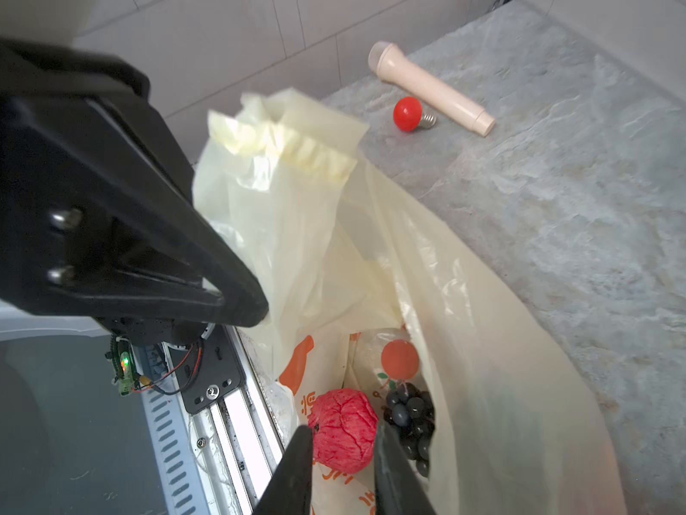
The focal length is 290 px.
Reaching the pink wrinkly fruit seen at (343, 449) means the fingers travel 0.1 inches right, 6.2 inches down and 4.0 inches forward.
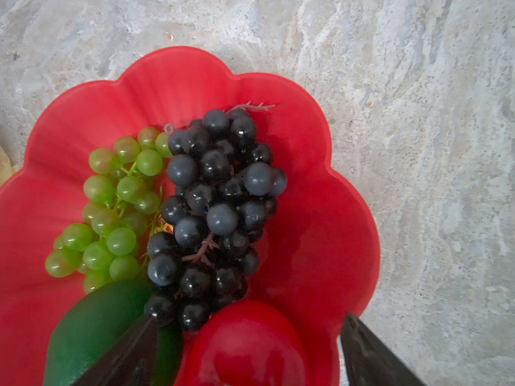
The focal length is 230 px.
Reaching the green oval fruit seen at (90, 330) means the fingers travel 3.1 inches left, 1.0 inches down and 0.5 inches forward.
